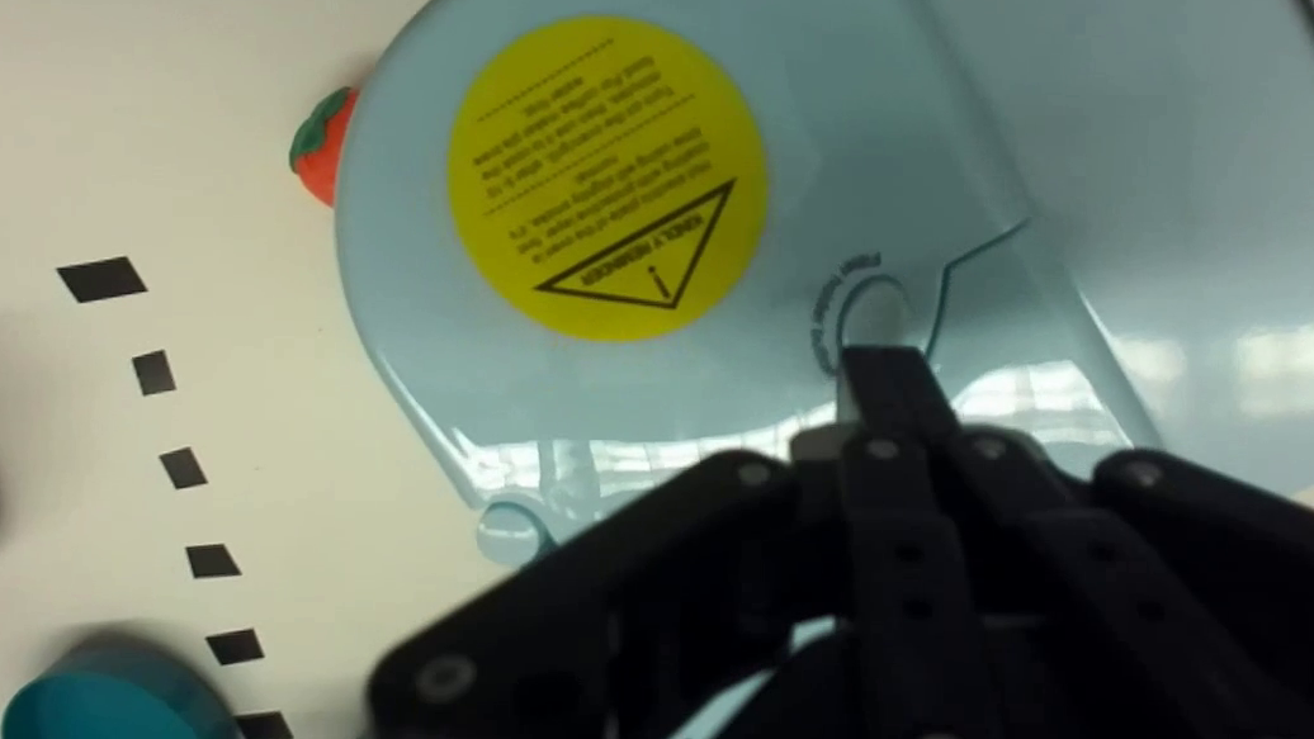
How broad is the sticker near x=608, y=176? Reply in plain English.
Something like 0.064 m.
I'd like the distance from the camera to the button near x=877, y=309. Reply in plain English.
It's 0.184 m away.
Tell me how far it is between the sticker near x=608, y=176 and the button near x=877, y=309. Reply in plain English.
Around 0.059 m, point to point.
